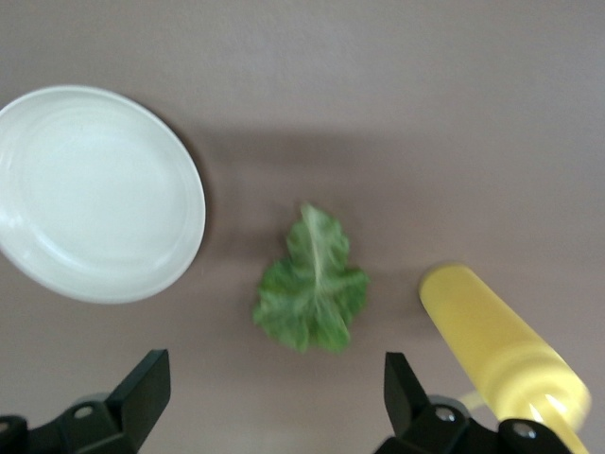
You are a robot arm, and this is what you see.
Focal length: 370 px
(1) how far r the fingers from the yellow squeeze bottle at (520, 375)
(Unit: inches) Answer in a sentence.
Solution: The distance separating the yellow squeeze bottle at (520, 375) from the fingertips is 7.2 in.
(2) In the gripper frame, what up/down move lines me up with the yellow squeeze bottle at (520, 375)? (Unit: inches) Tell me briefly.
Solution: It's 2.0 in down.
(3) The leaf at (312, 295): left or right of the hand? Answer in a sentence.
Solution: For alignment with the leaf at (312, 295), the direction of travel is right.
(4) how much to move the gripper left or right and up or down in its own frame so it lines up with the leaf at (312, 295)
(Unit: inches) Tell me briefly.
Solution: Shift 0.8 in right and 1.4 in down.
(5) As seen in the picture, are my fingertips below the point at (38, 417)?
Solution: No.
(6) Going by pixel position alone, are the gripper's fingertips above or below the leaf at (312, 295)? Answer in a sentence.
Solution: The gripper's fingertips appear below the leaf at (312, 295) in the photo.
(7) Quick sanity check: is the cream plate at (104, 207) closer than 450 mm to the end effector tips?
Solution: yes
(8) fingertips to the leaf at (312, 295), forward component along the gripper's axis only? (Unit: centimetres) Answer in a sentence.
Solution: Counting only the direction the gripper points, the leaf at (312, 295) is ahead of the jaw tips by 21.5 cm.
